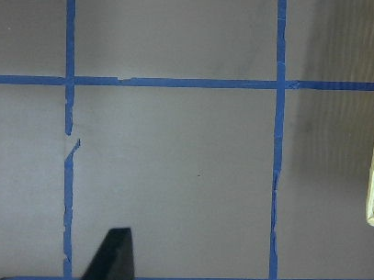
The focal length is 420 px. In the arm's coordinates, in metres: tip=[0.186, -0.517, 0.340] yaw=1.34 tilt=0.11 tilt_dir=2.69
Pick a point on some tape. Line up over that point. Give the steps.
Tape: at (274, 255)
Going straight down, the gripper lands at: (233, 133)
Error right in the image ≈ 0.046 m
Error up in the image ≈ -0.149 m
Image right, in the arm's axes = (cos(yaw), sin(yaw)) = (cos(1.34), sin(1.34)) = (0.229, 0.973)
Image up, in the arm's axes = (-sin(yaw), cos(yaw)) = (-0.973, 0.229)
Move = error right * image right + error up * image up = 0.046 * (0.229, 0.973) + (-0.149) * (-0.973, 0.229) = (0.156, 0.011) m
Target = tip + move = (0.186, -0.517) + (0.156, 0.011) = (0.342, -0.506) m
Distance to move = sqrt(0.156^2 + 0.011^2) = 0.156 m
Already lined up (within 0.02 m)? 0.156 >= 0.02, so no
